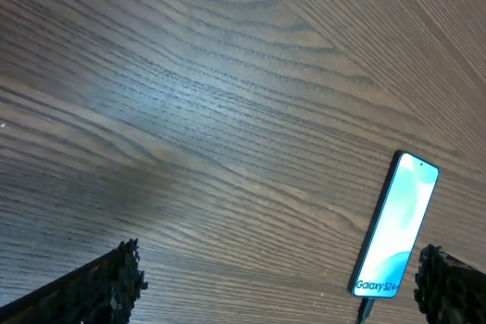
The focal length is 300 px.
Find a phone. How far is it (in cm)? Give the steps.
Location: (412, 179)
Endpoints: (369, 297), (419, 159)
Size in the image = √((419 − 369)² + (297 − 159)²) = 147 px
Real size ≈ 15.5 cm
Depth = focal length × real size ÷ size in the image = 300 × 15.5 ÷ 147 = 31.6 cm
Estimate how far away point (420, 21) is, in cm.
29.3
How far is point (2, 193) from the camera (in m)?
0.15
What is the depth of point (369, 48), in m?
0.27
